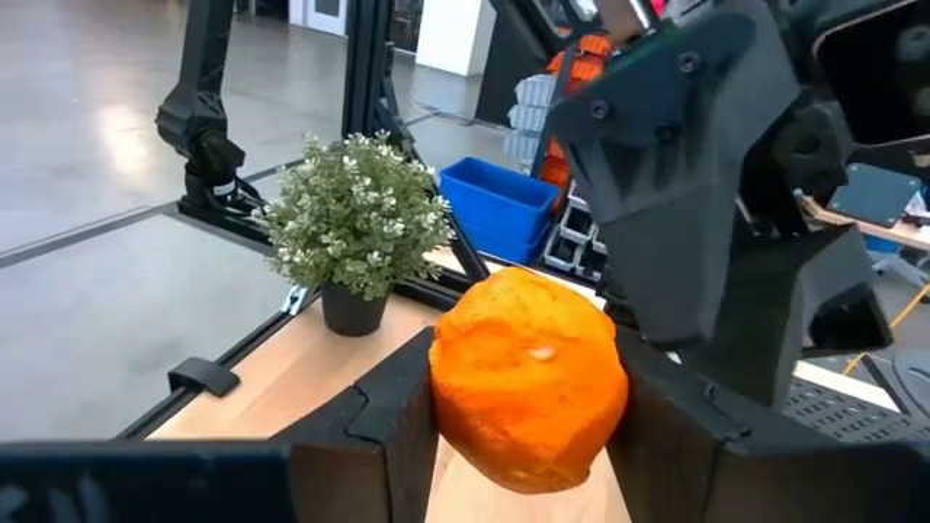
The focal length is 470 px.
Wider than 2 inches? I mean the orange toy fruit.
No

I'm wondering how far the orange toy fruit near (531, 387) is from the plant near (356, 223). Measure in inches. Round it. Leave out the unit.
15

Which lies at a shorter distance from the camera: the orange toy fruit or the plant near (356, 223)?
orange toy fruit

